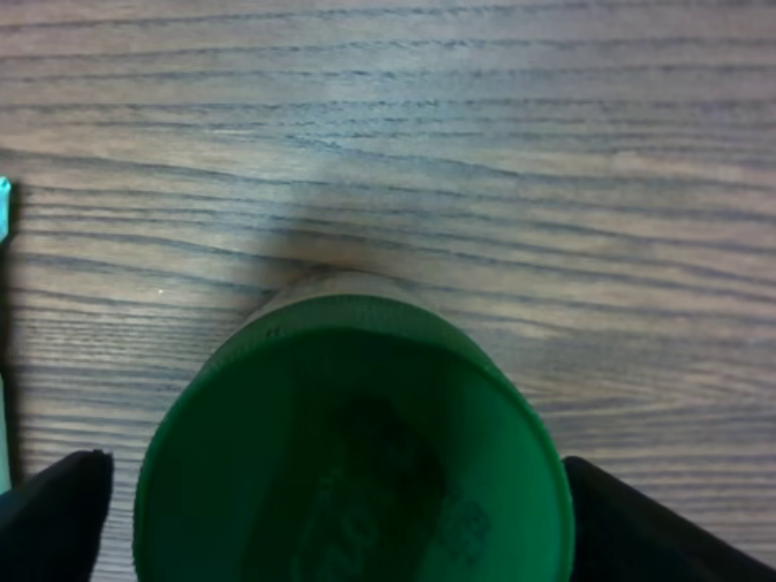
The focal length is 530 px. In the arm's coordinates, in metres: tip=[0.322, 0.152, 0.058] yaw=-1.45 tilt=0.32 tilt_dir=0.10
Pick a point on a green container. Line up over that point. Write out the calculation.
Green container: at (353, 463)
Going straight down, the gripper lands at: (330, 481)
Offset right in the picture ≈ 0.003 m
Offset up in the picture ≈ 0.014 m
Picture right, in the arm's axes = (cos(yaw), sin(yaw)) = (cos(-1.45), sin(-1.45)) = (0.121, -0.993)
Picture up, in the arm's axes = (-sin(yaw), cos(yaw)) = (0.993, 0.121)
Move = offset right × picture right + offset up × picture up = 0.003 × (0.121, -0.993) + 0.014 × (0.993, 0.121) = (0.014, -0.001) m
Target = tip + move = (0.322, 0.152) + (0.014, -0.001) = (0.336, 0.151) m
Distance to move = √(0.014² + (-0.001)²) = 0.014 m
Lined up to begin with (within 0.02 m)? 0.014 < 0.02, so yes
